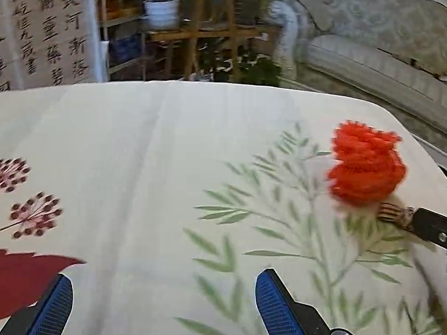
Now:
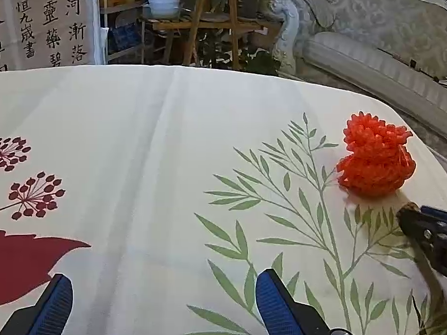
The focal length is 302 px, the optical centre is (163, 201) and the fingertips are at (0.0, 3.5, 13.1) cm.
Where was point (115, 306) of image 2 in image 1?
[107, 321]
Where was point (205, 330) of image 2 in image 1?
out of view
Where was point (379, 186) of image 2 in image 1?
[369, 193]
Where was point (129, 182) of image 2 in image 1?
[122, 200]
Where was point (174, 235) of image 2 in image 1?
[163, 250]
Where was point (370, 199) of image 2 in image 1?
[361, 206]
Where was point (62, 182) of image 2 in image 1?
[60, 202]
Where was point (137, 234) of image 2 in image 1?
[129, 251]
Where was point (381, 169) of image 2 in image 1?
[371, 176]
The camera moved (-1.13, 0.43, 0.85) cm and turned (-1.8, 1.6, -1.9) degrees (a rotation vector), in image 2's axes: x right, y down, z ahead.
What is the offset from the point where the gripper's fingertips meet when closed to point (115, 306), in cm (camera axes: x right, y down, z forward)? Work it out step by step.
In image 1: (107, 321)
Lens distortion: too large to triangulate
Estimated depth ≈ 13.6 cm
Right of the camera ≈ -2.3 cm
Down from the camera ≈ 5.0 cm
From the fingertips = (right, down, depth) - fingertips = (-2.3, 5.0, 13.6) - (0.0, 3.5, 13.1) = (-2.3, 1.5, 0.5) cm
If I closed now, would that point be between the fingertips? maybe
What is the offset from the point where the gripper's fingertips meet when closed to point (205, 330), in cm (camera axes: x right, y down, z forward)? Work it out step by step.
In image 1: out of view, so can't triangulate
Estimated depth ≈ 12.9 cm
Right of the camera ≈ 1.9 cm
Down from the camera ≈ 5.9 cm
From the fingertips = (right, down, depth) - fingertips = (1.9, 5.9, 12.9) - (0.0, 3.5, 13.1) = (1.9, 2.4, -0.2) cm
If I closed now, would that point be between the fingertips? no
